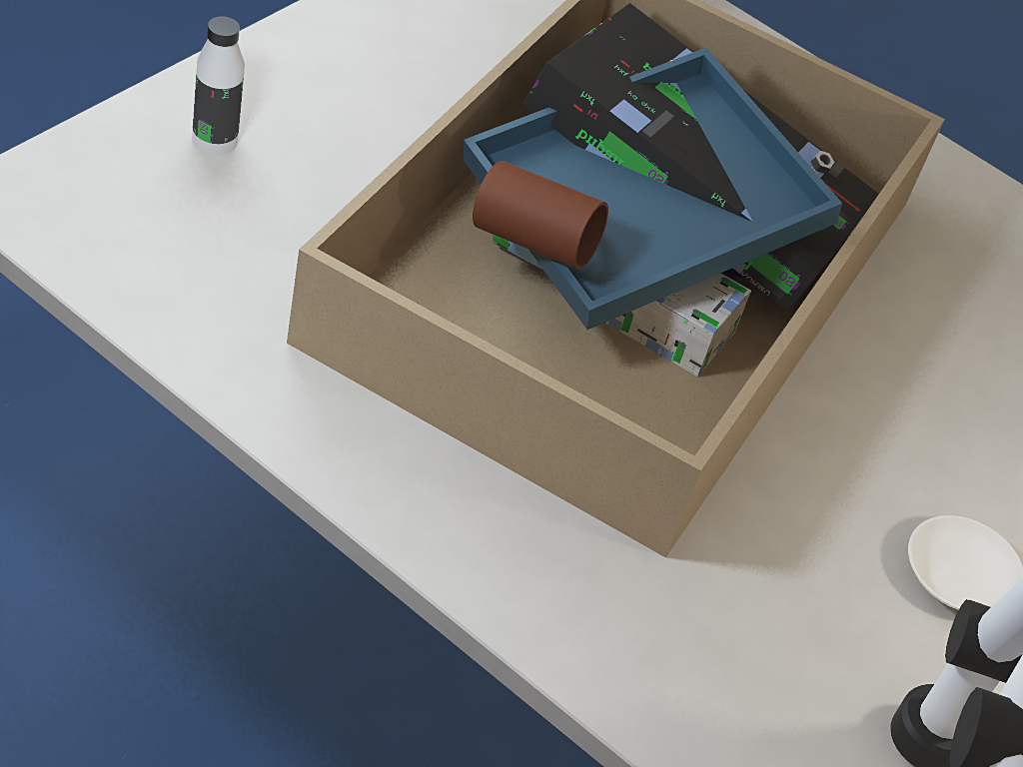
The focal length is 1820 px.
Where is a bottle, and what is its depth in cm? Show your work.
Position in the image: (219, 89)
Edges: (196, 84), (242, 87)
Size in the image = sqrt((242 - 196)^2 + (87 - 84)^2) = 46 px
Actual size: about 4.4 cm
Depth = focal length * actual size / size in the image = 1820 * 4.4 / 46 = 174.1 cm
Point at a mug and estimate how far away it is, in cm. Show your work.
Position in the image: (539, 215)
Edges: (478, 190), (601, 239)
Size in the image = sqrt((601 - 478)^2 + (239 - 190)^2) = 132 px
Actual size: about 12.5 cm
Depth = focal length * actual size / size in the image = 1820 * 12.5 / 132 = 172.3 cm
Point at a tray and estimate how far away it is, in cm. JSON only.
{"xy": [659, 217], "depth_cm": 173.7}
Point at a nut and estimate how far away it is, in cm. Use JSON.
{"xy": [824, 159], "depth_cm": 186.0}
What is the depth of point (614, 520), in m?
1.586
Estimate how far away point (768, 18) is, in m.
3.309
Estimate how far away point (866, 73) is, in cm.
324.8
